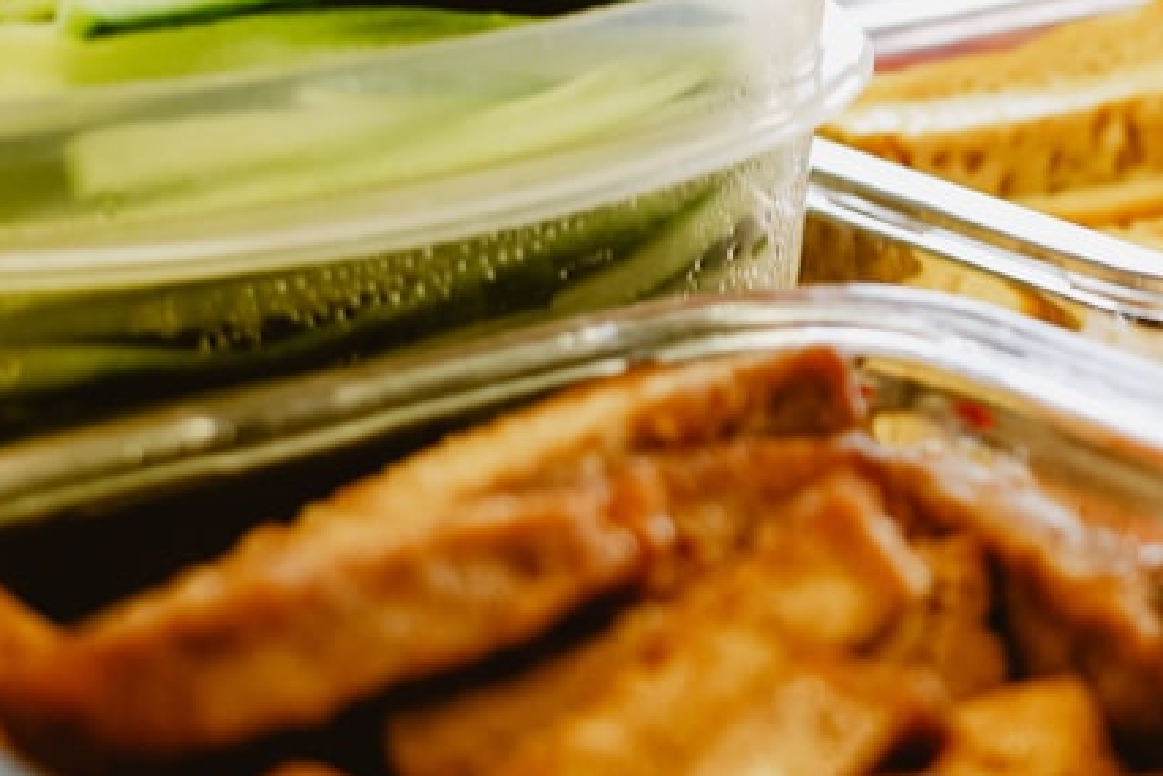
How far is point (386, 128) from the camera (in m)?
0.659
